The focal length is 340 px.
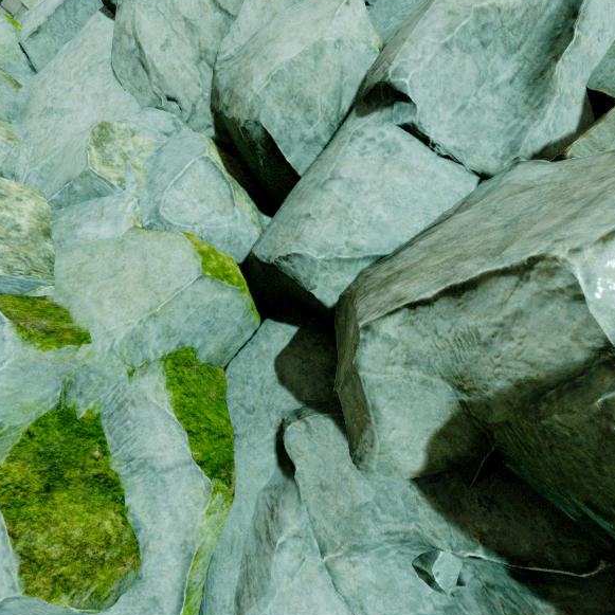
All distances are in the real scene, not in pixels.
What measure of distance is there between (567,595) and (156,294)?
3.64 meters

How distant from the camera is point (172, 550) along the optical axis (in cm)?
297

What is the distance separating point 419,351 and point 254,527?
2.22 meters

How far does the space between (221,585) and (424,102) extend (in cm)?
453

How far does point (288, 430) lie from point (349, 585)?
1.20 m

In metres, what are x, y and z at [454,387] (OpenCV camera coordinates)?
(0.85, 0.47, 1.99)

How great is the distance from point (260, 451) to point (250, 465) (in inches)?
6.2

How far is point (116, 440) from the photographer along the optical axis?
3329 millimetres

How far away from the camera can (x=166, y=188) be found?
4.01 meters

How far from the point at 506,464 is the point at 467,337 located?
851mm

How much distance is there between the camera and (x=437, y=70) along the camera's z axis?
284 centimetres

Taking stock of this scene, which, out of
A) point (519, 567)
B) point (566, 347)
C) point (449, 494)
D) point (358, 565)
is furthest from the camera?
point (358, 565)

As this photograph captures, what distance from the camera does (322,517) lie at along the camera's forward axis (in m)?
2.53

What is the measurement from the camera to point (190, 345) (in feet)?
12.3

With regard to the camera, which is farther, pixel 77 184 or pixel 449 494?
pixel 77 184

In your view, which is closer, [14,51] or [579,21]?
[579,21]

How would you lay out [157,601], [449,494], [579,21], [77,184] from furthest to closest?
[77,184] > [157,601] > [579,21] > [449,494]

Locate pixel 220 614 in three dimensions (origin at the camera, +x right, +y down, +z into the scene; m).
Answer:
(-0.73, 2.59, 2.84)

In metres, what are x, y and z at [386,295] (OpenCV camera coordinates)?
(0.54, -0.08, 2.31)

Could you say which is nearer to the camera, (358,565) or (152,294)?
(358,565)

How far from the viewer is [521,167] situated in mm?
2730

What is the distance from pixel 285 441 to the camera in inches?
120

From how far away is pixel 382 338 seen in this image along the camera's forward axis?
7.11 feet
